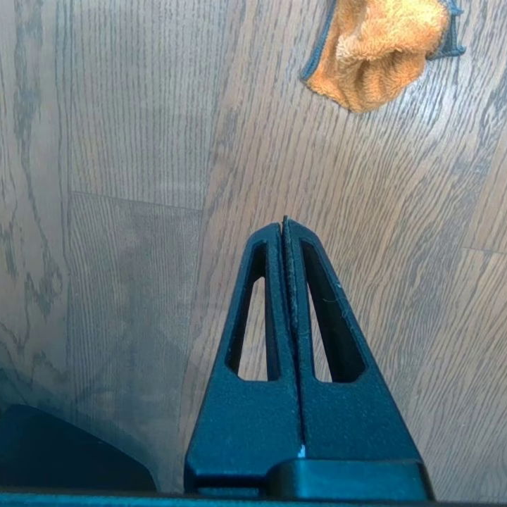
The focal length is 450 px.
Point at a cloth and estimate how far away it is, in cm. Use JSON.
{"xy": [377, 49], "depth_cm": 29.8}
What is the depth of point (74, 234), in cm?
44.6
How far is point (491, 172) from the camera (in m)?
0.407
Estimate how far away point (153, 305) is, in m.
0.471
